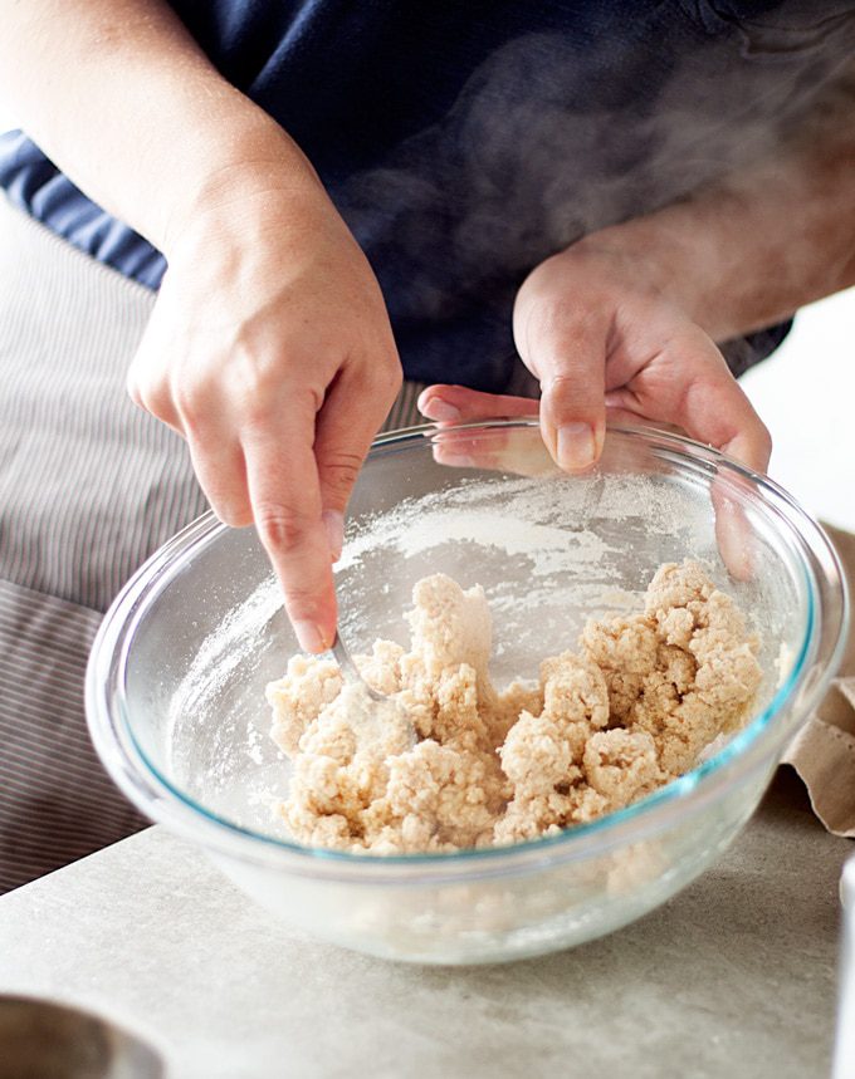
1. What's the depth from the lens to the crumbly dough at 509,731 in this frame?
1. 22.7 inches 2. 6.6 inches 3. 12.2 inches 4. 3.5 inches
1
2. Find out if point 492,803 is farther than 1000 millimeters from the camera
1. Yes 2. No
2
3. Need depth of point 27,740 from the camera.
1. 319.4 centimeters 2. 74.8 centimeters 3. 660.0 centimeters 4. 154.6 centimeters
2
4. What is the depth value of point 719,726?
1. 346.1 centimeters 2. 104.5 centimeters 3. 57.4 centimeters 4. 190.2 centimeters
3
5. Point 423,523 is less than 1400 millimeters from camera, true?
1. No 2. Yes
2
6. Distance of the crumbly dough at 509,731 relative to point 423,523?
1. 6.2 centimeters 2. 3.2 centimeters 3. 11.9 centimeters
3
